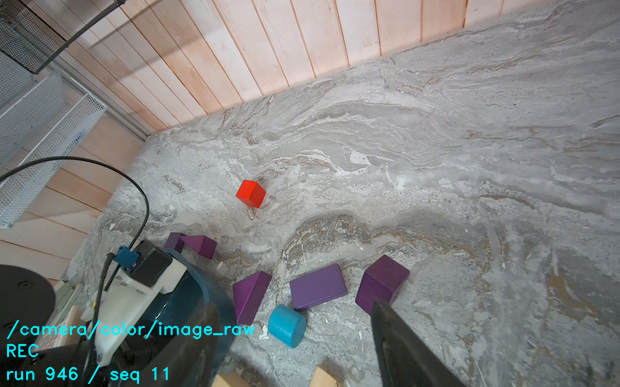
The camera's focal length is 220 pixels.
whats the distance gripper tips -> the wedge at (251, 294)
7.1 inches
